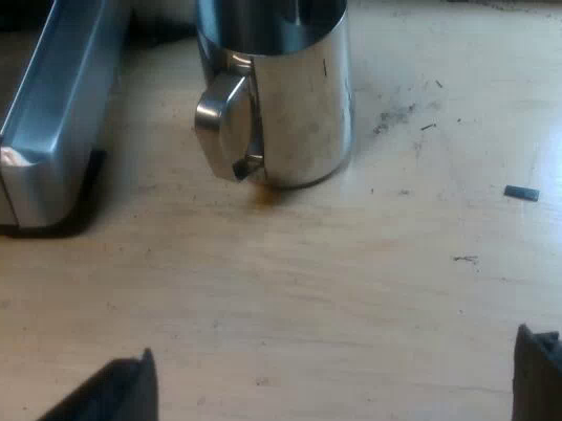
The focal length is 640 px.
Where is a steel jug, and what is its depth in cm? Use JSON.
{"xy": [294, 94], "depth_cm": 30.4}
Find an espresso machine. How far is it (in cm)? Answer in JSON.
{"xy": [52, 115], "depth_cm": 31.5}
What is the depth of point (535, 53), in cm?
40.1
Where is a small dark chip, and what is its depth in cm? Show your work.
Location: (521, 193)
Edges: (503, 190), (537, 195)
Span in the image = √((537 - 503)² + (195 - 190)²) = 34 px
Real span ≈ 1.8 cm
Depth = focal length · real span / span in the image = 640 · 1.8 / 34 = 33.9 cm
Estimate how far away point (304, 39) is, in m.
0.297
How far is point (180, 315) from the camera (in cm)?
30.6
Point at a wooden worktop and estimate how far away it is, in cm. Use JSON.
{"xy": [398, 283], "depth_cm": 31.2}
